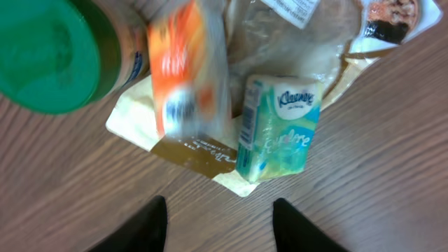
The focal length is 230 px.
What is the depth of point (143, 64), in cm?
16.2
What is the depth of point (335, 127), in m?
0.207
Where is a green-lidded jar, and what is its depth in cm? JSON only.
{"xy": [73, 50], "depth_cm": 11.0}
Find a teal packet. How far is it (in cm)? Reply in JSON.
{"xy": [282, 98], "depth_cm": 14.3}
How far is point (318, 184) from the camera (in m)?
0.233
